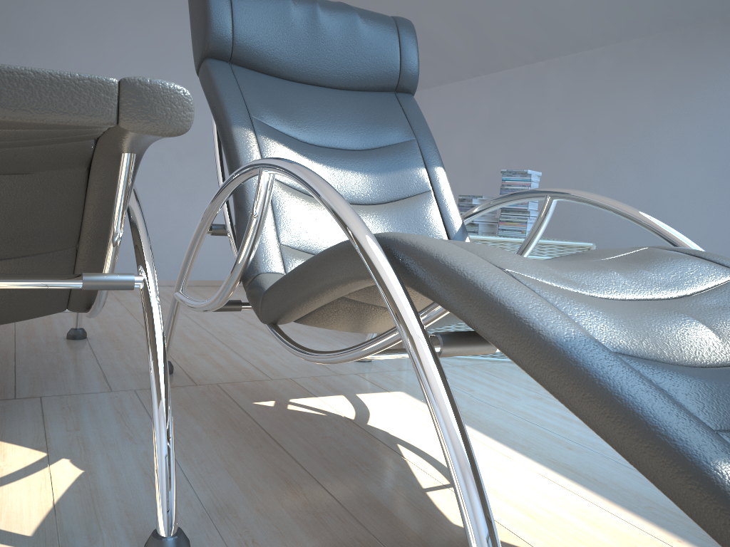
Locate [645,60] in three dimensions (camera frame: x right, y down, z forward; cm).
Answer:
(135, -103, 304)

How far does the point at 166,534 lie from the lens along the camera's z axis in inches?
39.7

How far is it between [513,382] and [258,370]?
0.92m

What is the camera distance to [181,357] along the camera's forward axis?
2.33 m

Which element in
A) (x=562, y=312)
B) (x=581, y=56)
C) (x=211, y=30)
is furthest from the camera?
(x=581, y=56)

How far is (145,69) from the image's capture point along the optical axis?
3952mm

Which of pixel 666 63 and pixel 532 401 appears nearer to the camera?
pixel 532 401

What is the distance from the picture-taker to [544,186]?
11.8 ft

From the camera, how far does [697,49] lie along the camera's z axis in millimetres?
2805

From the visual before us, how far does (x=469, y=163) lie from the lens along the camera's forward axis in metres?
4.20

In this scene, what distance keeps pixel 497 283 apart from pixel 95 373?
1.68m

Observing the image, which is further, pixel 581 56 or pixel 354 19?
pixel 581 56

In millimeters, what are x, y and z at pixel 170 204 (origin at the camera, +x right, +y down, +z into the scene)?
(-1267, -449, 4122)

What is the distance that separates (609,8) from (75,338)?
2.79m

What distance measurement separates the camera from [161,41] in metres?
3.98

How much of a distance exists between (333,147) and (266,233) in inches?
18.0

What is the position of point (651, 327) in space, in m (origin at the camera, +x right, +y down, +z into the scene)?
(0.36, 0.07, 0.80)

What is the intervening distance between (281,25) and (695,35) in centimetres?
198

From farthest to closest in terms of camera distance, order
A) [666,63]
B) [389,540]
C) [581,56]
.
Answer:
[581,56] > [666,63] > [389,540]

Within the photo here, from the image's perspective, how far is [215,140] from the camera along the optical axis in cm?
177

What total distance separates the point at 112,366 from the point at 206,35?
1.13m

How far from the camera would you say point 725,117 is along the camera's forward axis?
8.83 ft

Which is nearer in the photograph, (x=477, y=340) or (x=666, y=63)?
(x=477, y=340)
